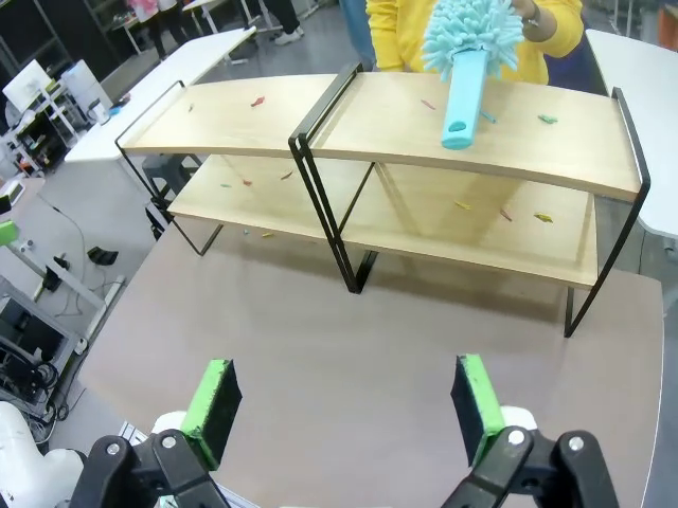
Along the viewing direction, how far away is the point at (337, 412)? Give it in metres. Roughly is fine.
0.60 metres
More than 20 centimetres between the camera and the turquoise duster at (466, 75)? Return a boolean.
true
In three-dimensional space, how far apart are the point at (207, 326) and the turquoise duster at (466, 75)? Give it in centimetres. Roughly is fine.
68 centimetres
